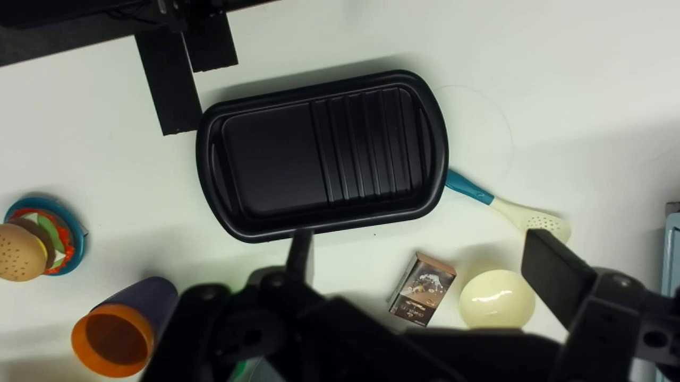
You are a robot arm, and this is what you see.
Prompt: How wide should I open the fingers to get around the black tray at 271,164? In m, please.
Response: 0.153 m.

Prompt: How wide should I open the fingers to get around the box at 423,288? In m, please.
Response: 0.051 m.

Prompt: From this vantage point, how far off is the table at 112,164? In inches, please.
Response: 17.7 in.

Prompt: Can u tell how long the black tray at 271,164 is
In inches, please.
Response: 10.2 in.

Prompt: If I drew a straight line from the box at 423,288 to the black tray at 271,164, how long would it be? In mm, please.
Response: 219 mm.

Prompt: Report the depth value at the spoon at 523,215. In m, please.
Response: 0.423 m.

